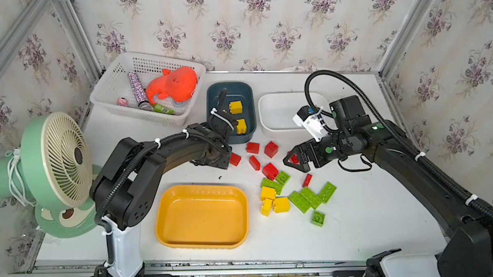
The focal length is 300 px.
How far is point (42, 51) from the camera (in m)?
0.933
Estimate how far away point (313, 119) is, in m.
0.743
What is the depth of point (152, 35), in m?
1.167
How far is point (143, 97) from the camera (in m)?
1.088
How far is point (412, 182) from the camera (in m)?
0.512
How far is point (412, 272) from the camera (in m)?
0.565
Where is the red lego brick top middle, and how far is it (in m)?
(271, 149), 0.977 m
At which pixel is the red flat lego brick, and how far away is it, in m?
(253, 161), 0.962 m
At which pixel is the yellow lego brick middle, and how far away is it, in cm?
(236, 106), 109.6 cm
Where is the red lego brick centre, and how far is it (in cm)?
(270, 171), 93.8 cm
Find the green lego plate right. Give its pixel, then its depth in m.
(327, 190), 0.914 m
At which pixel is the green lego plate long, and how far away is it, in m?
(297, 198), 0.896 m
